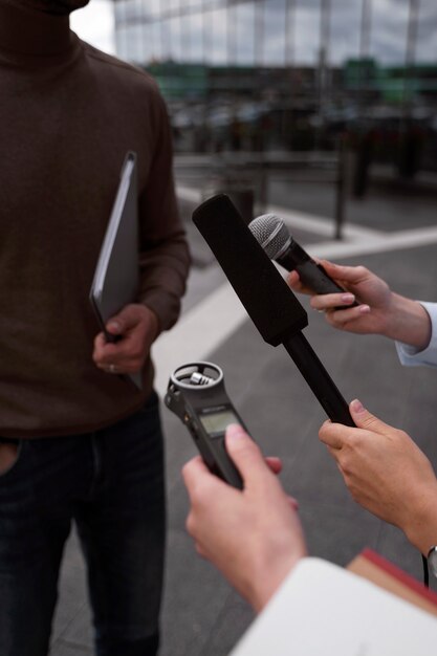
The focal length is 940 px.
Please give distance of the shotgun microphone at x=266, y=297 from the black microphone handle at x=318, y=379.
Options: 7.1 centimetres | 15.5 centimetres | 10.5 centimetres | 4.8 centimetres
10.5 centimetres
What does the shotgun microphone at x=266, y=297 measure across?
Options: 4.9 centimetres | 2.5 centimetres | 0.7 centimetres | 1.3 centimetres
4.9 centimetres
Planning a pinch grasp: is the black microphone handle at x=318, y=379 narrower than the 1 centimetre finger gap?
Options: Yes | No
No
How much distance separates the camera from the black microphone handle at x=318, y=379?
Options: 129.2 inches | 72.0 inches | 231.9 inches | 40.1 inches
40.1 inches
